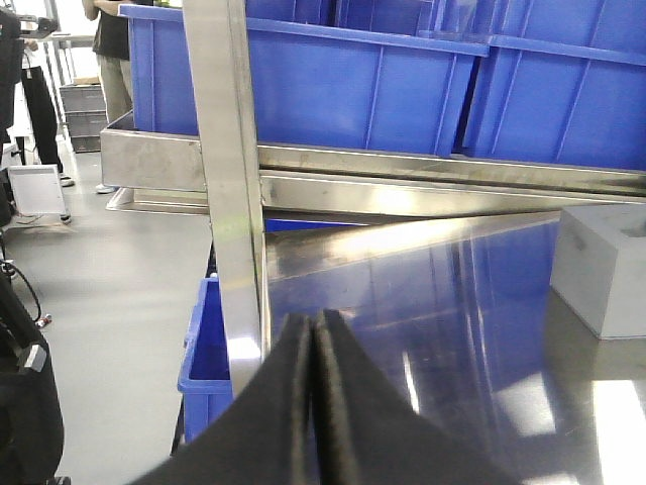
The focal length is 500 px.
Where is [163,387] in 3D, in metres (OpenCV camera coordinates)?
(-0.452, 0.508, 1.528)

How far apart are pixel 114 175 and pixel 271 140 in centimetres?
20.9

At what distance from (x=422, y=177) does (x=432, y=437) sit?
24.73 inches

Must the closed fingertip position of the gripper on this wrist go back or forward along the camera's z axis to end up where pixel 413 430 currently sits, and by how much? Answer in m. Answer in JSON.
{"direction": "back", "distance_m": 0.048}

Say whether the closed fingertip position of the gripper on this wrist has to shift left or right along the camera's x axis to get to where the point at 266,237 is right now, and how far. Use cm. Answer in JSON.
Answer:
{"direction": "left", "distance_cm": 5.3}

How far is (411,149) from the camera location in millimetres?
718

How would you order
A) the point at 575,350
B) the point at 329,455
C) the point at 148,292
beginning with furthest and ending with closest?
the point at 148,292, the point at 575,350, the point at 329,455

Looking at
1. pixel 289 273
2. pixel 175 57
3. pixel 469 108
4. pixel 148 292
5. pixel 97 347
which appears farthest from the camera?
pixel 148 292

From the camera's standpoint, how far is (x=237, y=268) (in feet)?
2.079

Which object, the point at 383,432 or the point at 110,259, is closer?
the point at 383,432

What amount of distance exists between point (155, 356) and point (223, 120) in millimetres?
1299

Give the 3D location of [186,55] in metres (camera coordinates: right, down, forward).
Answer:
(-0.156, -0.207, 0.626)

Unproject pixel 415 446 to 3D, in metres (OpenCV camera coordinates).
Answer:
(0.014, 0.031, 0.069)

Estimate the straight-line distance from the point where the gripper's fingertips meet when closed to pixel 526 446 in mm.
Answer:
236

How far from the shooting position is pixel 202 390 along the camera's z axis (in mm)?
779

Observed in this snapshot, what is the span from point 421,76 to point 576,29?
0.699 ft

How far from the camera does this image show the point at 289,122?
0.688 metres

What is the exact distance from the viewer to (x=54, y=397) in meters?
0.760

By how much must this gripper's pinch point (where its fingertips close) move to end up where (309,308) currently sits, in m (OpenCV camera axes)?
(-0.002, 0.048, 0.323)

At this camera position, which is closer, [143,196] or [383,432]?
[383,432]

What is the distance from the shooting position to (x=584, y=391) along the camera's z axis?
13.28 inches

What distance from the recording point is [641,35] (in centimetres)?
67.6

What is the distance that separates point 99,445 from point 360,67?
3.979ft

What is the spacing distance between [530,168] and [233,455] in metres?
0.698

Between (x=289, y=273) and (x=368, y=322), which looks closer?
(x=368, y=322)

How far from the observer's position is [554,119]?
71.1cm

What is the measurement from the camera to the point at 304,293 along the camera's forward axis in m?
0.471
